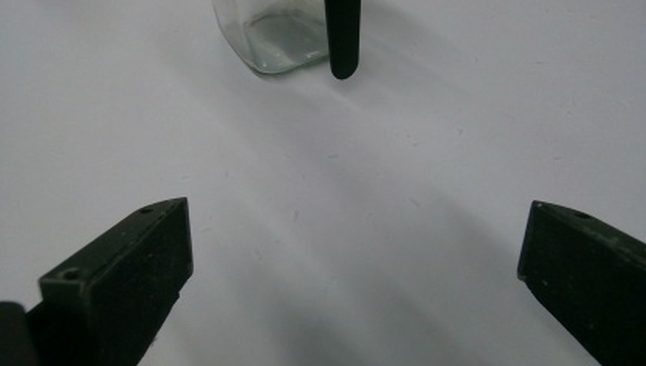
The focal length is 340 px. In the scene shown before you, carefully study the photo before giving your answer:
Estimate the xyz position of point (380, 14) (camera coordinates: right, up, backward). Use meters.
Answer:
(0.040, 0.117, -0.233)

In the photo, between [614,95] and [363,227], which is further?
[614,95]

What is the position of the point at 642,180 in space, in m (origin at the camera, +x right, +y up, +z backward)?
(0.151, 0.001, -0.159)

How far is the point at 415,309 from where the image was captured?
13.0cm

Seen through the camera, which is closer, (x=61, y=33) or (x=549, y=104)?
(x=549, y=104)

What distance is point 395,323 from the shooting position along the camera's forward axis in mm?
127

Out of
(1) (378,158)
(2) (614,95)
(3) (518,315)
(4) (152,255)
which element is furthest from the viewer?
(2) (614,95)

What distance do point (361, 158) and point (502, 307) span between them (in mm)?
87

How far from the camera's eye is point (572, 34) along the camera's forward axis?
0.721ft

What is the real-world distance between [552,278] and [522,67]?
6.64 inches

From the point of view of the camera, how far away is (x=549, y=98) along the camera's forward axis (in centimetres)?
18.9

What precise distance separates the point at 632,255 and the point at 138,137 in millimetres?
194

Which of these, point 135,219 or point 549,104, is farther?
point 549,104

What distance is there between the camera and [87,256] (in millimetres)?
62

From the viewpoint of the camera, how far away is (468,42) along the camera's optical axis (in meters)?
0.216

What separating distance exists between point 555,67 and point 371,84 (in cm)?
11.3

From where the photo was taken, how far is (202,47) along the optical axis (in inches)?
8.44

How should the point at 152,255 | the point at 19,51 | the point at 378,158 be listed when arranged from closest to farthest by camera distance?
the point at 152,255
the point at 378,158
the point at 19,51

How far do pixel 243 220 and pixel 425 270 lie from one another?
8.0 centimetres

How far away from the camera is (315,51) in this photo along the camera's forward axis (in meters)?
0.211

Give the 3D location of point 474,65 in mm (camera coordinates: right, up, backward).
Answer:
(92, 71, -204)

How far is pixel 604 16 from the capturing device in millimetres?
230

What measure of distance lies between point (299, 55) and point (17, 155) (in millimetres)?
161
